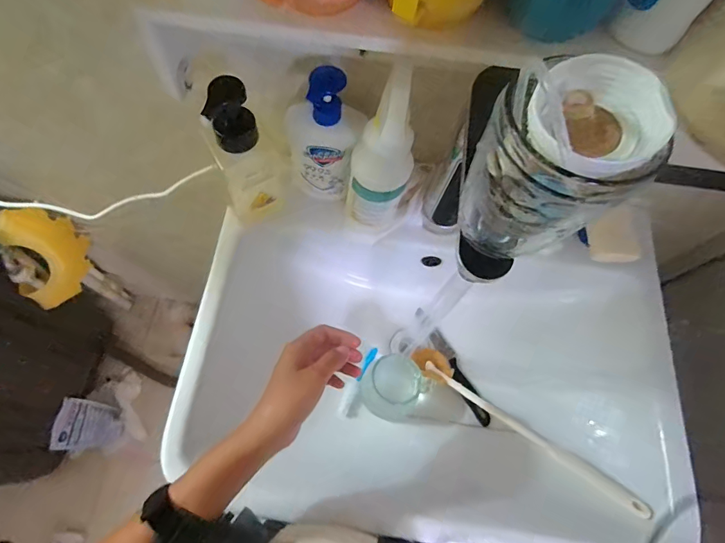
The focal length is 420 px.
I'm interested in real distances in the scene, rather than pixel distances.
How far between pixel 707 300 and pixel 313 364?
2.148 ft

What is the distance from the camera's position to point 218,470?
0.350m

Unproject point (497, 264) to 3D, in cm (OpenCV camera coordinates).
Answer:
(10.1, -0.5, 33.1)

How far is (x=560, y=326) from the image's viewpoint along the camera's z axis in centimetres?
63.2

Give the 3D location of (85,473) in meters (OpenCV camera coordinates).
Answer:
(-0.843, 0.615, 1.218)

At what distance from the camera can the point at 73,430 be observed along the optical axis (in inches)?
43.29

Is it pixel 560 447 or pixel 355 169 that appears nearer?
pixel 355 169

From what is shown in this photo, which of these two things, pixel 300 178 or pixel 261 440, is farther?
pixel 300 178

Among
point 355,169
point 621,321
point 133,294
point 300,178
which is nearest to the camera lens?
point 355,169

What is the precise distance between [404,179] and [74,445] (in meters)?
1.210

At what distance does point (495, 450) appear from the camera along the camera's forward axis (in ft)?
1.996

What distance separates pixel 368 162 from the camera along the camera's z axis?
451mm

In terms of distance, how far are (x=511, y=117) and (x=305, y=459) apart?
0.522 metres

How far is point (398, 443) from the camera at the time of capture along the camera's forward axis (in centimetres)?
62.7

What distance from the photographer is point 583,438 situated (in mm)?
564

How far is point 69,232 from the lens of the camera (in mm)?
863

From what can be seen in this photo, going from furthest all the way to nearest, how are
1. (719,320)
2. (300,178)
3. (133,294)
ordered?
(133,294), (719,320), (300,178)

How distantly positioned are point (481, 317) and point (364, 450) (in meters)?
0.270

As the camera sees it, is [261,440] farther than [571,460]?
No

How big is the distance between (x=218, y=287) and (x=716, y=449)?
0.759 metres

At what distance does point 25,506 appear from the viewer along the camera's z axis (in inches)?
43.89

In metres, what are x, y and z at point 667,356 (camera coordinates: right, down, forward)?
(0.373, 0.105, 0.555)

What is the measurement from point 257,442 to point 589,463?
426mm
